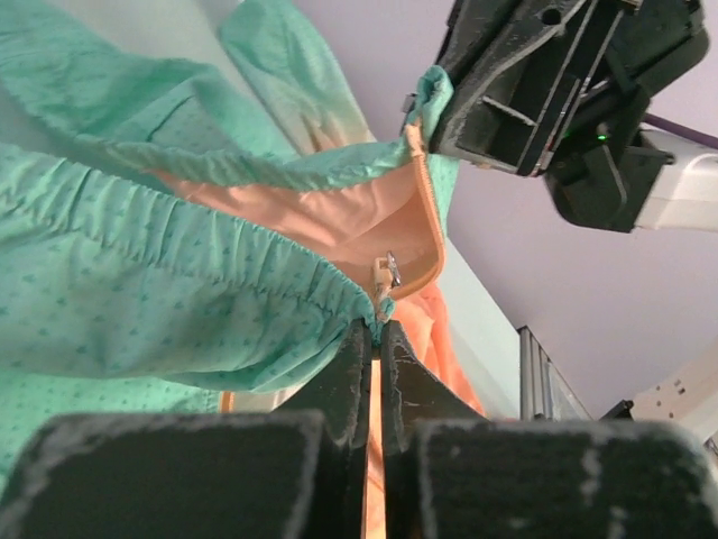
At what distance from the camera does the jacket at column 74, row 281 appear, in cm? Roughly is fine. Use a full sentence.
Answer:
The estimated depth of the jacket at column 74, row 281 from the camera is 16 centimeters.
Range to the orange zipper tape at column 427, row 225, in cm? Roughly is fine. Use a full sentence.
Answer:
From where the picture was taken, the orange zipper tape at column 427, row 225 is about 17 centimeters away.
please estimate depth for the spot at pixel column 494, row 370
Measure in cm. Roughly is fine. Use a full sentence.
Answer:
The z-distance from the camera to the spot at pixel column 494, row 370 is 63 centimeters.
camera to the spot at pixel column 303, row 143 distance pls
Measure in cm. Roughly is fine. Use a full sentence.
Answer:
From the lens, the spot at pixel column 303, row 143 is about 52 centimeters away.
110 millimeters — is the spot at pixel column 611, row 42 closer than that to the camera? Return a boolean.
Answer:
false
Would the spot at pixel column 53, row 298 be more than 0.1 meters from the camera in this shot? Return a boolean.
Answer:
true
